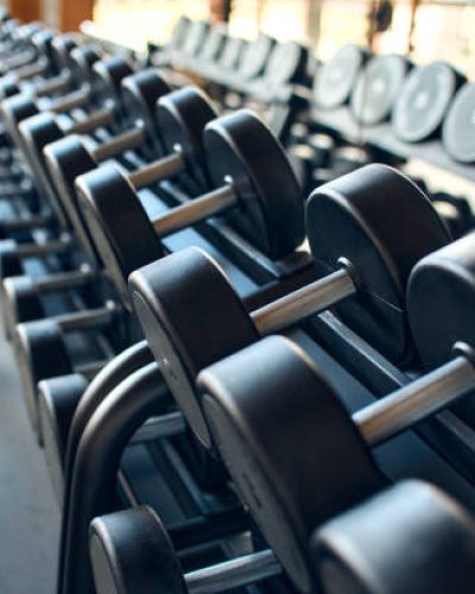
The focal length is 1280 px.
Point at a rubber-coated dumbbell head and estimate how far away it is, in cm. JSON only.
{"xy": [373, 246], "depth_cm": 121.0}
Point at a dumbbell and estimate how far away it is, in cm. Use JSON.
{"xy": [343, 282], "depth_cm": 126.9}
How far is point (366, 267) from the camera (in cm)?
124.6
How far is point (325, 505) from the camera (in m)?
0.97
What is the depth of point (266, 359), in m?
1.02
